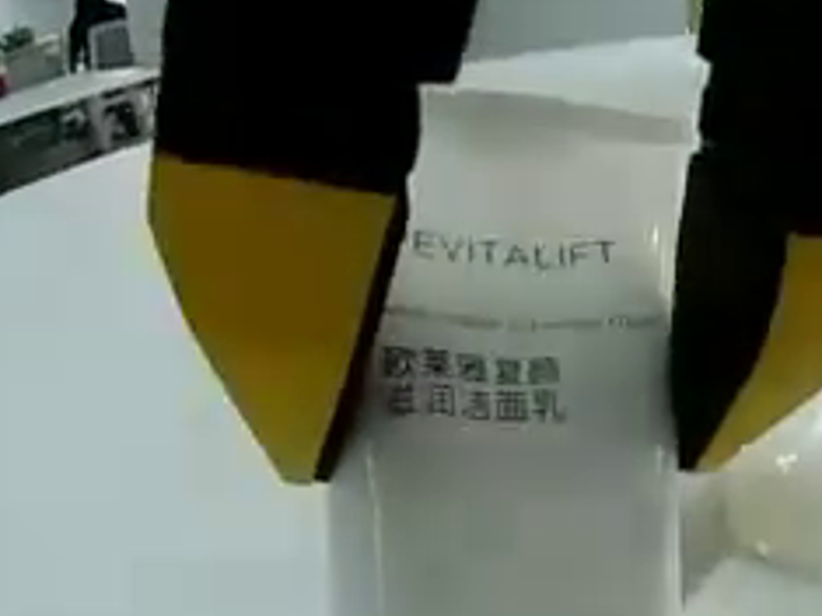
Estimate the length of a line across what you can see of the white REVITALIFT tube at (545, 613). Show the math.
Actual size ≈ 4.2 cm
Opposite edges: (332, 610), (671, 615)
Size in pixels = √((671 - 332)² + (615 - 610)²) = 339 px
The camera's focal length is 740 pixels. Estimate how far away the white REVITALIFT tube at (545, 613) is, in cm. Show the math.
Distance from the camera = focal length · actual size / size in pixels = 740 · 4.2 / 339 = 9.2 cm
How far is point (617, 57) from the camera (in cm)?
122.6
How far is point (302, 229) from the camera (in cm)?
6.1
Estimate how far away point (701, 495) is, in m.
0.223
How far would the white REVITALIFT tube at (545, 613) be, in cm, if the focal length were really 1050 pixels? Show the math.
Distance from the camera = focal length · actual size / size in pixels = 1050 · 4.2 / 339 = 13.0 cm
